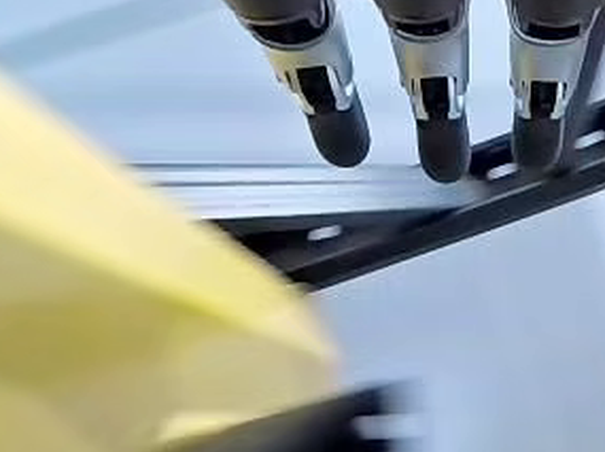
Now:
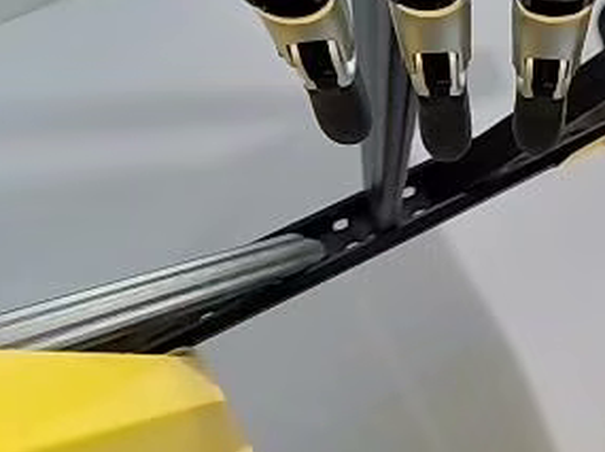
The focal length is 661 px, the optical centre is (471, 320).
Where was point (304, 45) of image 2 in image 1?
on the gripper
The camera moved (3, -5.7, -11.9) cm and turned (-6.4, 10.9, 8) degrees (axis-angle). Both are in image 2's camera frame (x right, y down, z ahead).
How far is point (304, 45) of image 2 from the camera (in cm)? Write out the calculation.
Match in image 1: it moves with the camera, so can't triangulate
Estimated depth ~ 14.3 cm
